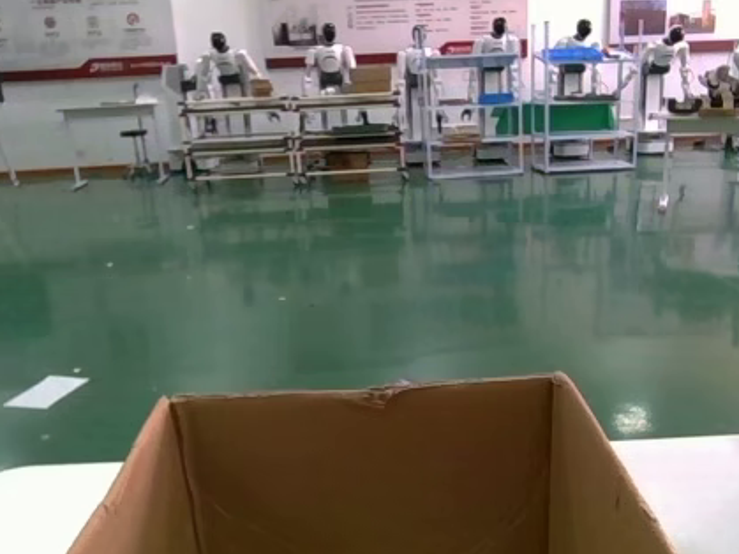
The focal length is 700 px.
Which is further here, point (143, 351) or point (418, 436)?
point (143, 351)

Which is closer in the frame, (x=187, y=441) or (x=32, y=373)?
(x=187, y=441)

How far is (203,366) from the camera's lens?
9.129 feet

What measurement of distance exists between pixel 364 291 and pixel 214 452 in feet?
10.052

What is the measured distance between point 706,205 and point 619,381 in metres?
2.991

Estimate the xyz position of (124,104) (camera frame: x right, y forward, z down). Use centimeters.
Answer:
(-224.4, 653.2, -157.4)

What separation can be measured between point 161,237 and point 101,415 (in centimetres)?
247.4

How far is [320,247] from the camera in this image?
431.6 centimetres

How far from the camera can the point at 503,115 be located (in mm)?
6175

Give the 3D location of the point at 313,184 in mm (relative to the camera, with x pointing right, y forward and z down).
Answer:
(-497, 6266, -822)

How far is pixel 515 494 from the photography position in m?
0.435

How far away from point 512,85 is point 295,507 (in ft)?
20.374

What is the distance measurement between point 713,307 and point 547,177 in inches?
124.21

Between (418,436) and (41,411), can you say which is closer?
(418,436)

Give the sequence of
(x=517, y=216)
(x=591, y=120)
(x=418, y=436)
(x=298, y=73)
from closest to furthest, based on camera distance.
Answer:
(x=418, y=436) → (x=517, y=216) → (x=591, y=120) → (x=298, y=73)

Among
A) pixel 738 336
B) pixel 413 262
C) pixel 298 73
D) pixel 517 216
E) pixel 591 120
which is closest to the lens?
pixel 738 336

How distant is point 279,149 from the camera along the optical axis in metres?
6.229

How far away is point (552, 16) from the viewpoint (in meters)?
6.615

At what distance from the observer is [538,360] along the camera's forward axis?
263.8cm

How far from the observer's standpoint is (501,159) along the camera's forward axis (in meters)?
6.372

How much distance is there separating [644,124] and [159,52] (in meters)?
4.476

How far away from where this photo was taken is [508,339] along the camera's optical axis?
284.4 centimetres

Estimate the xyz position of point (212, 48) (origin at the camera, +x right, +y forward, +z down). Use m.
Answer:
(-1.454, 6.601, -2.122)
